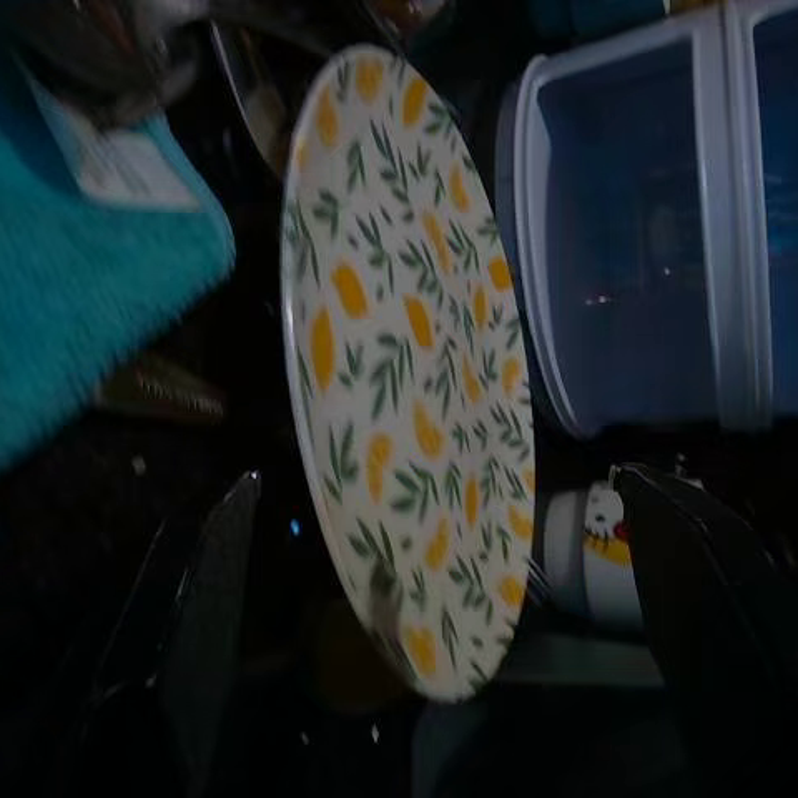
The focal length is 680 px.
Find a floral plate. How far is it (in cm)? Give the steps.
Pixel: (399, 381)
Edges: (360, 46), (454, 701)
Size in the image = √((454 − 360)² + (701 − 46)²) = 662 px
True size ≈ 19.0 cm
Distance = focal length × true size ÷ size in the image = 680 × 19.0 ÷ 662 = 19.5 cm
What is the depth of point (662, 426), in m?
0.411
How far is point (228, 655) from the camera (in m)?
0.091
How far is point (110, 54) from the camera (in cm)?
12.0
